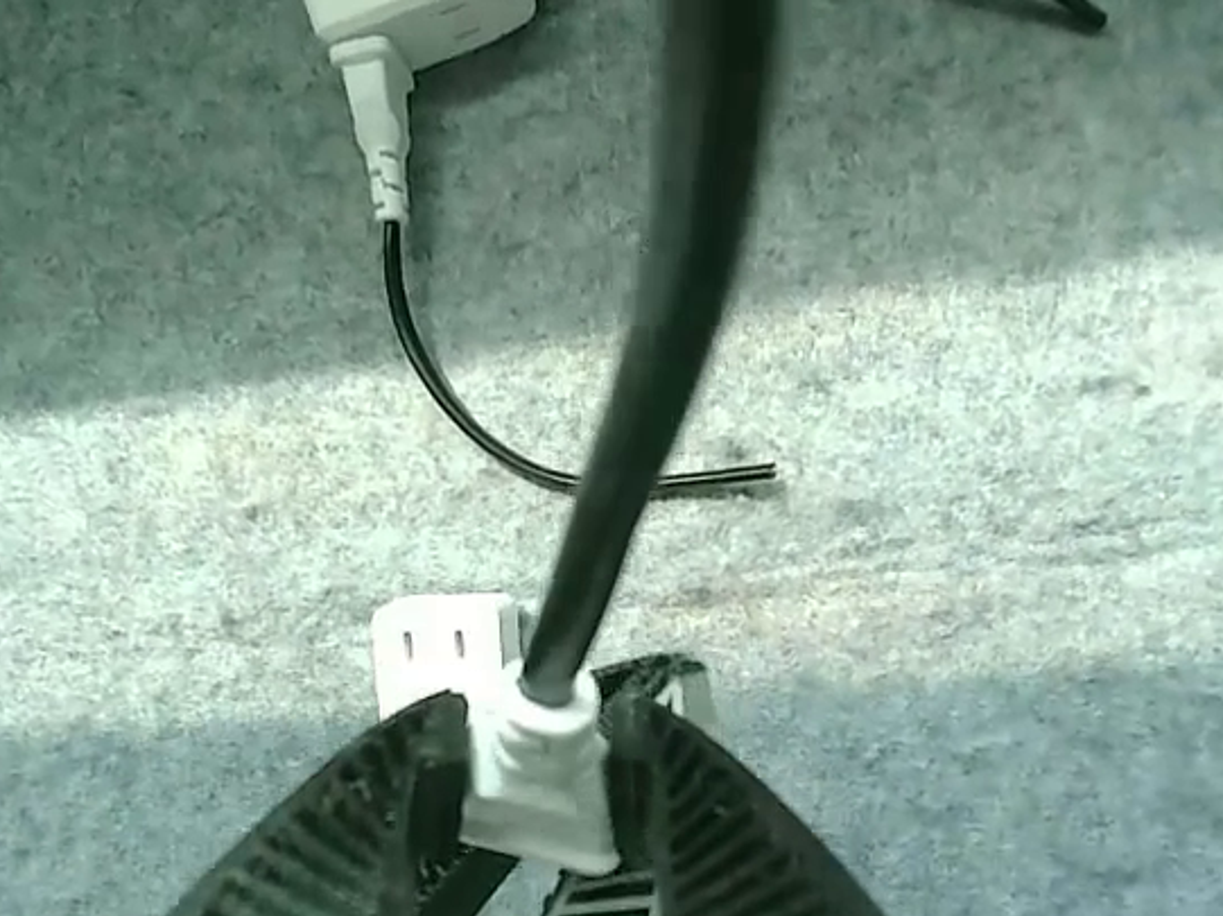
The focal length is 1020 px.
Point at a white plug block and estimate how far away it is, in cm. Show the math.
Location: (432, 32)
Endpoints: (317, 35), (505, 35)
Size in the image = 505 - 317 = 188 px
True size ~ 4.3 cm
Distance = focal length * true size / size in the image = 1020 * 4.3 / 188 = 23.3 cm
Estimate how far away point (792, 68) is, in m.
0.23
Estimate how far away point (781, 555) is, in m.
0.23
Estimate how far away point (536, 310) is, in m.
0.24
